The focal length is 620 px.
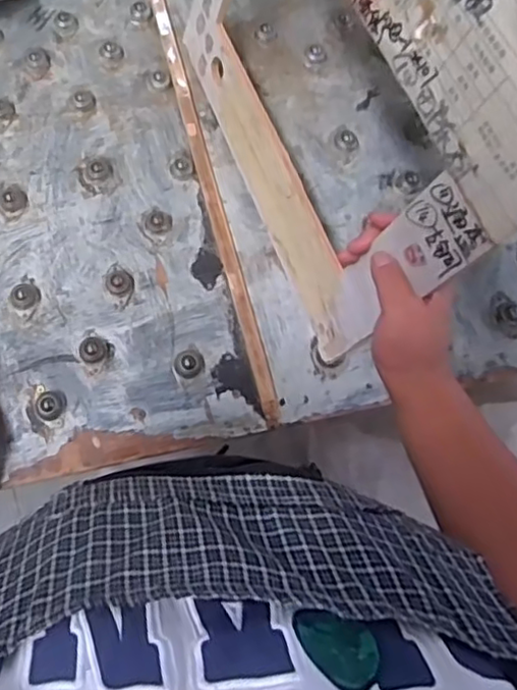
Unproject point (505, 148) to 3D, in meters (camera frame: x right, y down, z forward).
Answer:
(0.140, -0.118, 0.384)

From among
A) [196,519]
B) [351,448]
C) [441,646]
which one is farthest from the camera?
[351,448]

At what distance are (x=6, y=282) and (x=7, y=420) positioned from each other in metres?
0.145

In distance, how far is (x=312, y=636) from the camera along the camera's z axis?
29.7cm

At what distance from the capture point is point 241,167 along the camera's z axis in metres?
0.701

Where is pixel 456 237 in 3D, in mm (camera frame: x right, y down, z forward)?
(130, -77, 453)

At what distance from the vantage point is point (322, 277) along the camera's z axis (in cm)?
62.4

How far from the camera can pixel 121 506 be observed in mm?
342

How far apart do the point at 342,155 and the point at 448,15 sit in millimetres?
356

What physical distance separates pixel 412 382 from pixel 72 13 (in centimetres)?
61.5

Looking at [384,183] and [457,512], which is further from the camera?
[384,183]

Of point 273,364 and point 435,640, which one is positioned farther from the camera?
point 273,364

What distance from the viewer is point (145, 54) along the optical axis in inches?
28.57

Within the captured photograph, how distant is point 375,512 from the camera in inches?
14.78

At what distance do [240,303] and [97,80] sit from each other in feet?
1.085

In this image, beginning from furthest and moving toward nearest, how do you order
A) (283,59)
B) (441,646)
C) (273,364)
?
(283,59)
(273,364)
(441,646)

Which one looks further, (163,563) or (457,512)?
(457,512)

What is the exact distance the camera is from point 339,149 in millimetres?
739

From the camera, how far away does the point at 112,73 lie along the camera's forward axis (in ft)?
2.345

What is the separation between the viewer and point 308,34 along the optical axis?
2.541ft

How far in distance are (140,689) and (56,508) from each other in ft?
0.381

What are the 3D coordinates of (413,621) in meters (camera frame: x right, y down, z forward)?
(0.061, 0.113, 0.311)

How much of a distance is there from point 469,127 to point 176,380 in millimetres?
373
